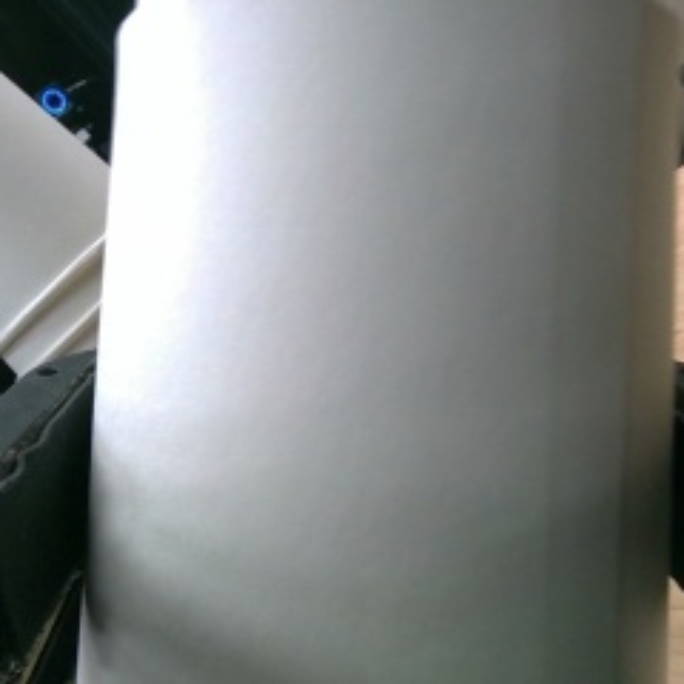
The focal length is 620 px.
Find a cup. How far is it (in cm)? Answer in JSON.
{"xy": [389, 354], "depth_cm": 5.9}
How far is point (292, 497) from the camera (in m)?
0.06
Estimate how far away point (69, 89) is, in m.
1.57
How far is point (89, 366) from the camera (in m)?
0.09
